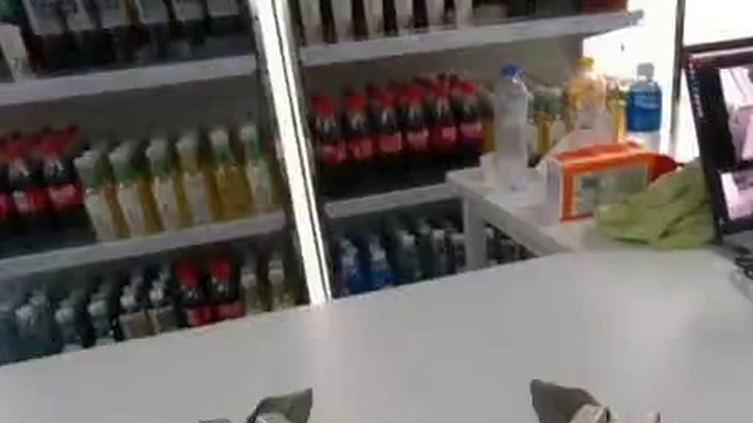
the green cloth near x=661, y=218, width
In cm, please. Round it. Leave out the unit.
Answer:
9
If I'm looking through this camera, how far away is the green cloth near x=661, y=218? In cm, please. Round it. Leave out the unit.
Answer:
71
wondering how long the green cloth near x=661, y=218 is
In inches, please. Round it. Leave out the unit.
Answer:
5
